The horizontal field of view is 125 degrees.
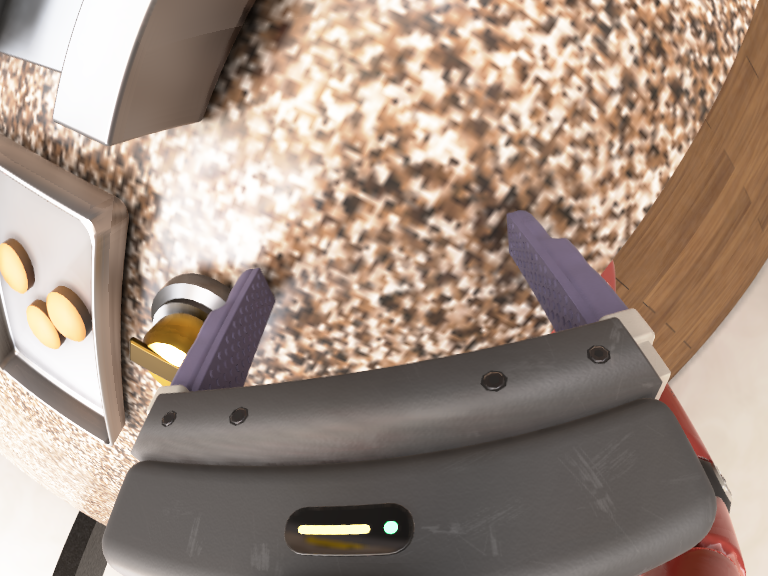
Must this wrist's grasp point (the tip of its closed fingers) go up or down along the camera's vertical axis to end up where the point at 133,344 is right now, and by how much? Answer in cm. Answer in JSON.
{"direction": "down", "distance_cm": 3.9}

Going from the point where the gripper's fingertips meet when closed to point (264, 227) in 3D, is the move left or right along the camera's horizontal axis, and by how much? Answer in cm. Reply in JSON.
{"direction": "left", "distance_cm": 5.2}

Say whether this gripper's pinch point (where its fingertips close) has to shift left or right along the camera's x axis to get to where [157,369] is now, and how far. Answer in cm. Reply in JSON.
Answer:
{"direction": "left", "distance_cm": 10.6}

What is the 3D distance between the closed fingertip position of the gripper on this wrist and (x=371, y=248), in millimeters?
7

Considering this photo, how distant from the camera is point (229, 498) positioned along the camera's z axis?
4.8 centimetres

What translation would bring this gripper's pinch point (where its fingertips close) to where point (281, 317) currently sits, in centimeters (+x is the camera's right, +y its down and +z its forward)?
(-5.2, 2.8, 2.0)

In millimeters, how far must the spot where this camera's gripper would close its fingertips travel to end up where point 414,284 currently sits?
21

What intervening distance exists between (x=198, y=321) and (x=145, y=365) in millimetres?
35

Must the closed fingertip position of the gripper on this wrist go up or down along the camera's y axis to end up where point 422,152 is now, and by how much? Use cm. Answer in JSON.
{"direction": "up", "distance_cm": 4.1}

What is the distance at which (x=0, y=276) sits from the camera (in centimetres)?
15.6

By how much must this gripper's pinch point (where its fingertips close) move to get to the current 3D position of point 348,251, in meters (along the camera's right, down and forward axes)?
(-0.015, -0.003, 0.001)

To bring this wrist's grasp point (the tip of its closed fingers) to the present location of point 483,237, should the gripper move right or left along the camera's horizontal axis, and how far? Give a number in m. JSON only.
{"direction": "right", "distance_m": 0.044}

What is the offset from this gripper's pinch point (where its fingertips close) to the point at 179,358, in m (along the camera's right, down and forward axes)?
(-0.090, 0.044, -0.017)

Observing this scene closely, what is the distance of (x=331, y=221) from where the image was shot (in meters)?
0.15

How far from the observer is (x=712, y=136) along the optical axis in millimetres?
843

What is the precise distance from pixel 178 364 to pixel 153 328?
0.02 metres

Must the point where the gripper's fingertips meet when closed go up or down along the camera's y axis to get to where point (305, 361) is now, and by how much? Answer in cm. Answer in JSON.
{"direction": "down", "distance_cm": 5.3}

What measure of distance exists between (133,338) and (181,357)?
0.03m

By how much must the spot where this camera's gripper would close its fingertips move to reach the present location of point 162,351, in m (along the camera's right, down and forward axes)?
(-0.098, 0.041, -0.019)

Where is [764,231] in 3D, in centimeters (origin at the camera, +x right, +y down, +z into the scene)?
(195.4, -29.0, 101.4)
